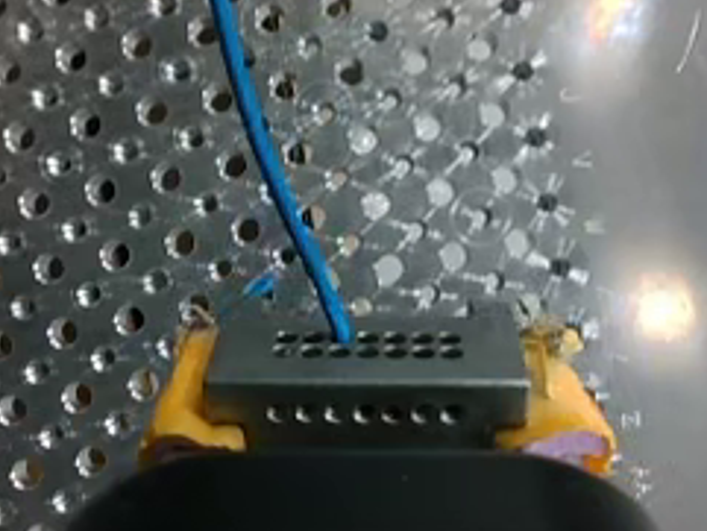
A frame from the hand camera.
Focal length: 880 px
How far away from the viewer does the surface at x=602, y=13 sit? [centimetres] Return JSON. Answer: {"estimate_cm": 27.9}
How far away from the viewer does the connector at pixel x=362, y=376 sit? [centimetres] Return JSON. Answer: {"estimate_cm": 11.6}
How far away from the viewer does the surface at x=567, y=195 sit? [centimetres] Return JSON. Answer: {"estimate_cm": 27.7}
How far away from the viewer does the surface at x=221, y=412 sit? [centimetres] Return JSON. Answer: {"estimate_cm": 11.8}
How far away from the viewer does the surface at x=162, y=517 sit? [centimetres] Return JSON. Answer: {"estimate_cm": 8.1}
